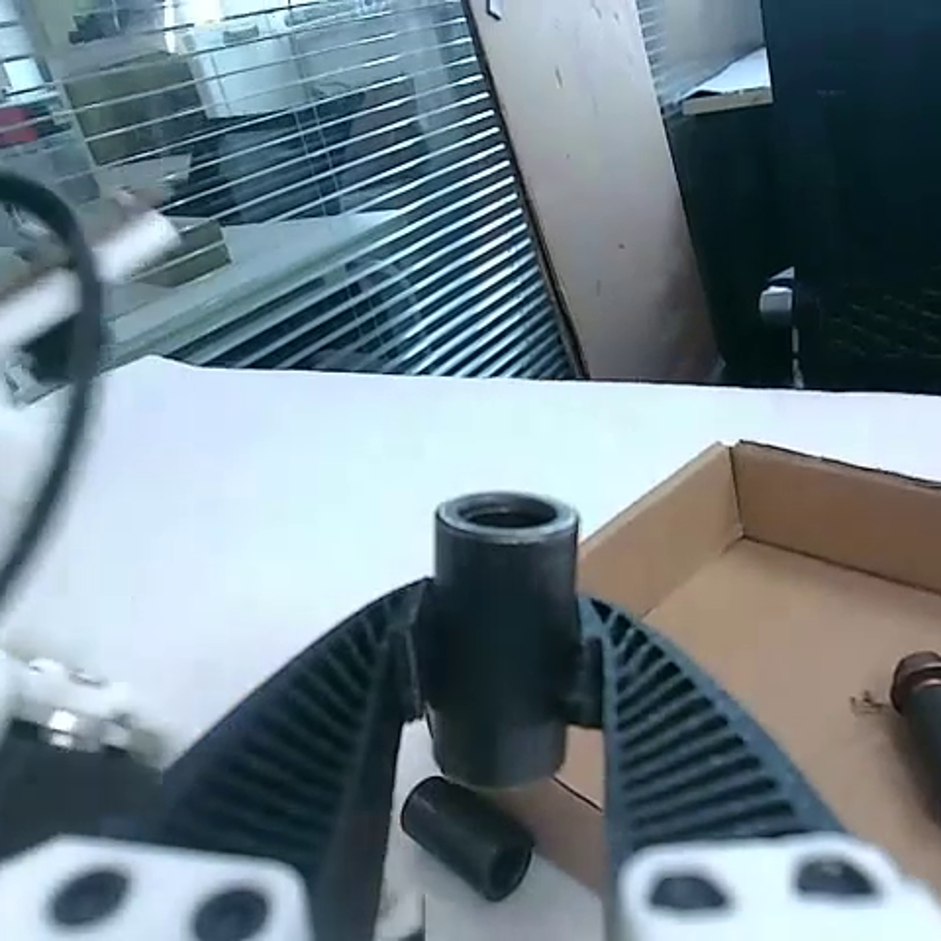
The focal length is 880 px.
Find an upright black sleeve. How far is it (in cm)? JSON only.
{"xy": [502, 679], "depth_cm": 11.2}
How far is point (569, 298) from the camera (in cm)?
111.5
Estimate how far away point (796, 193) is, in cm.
71.5
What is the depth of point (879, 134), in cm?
66.9
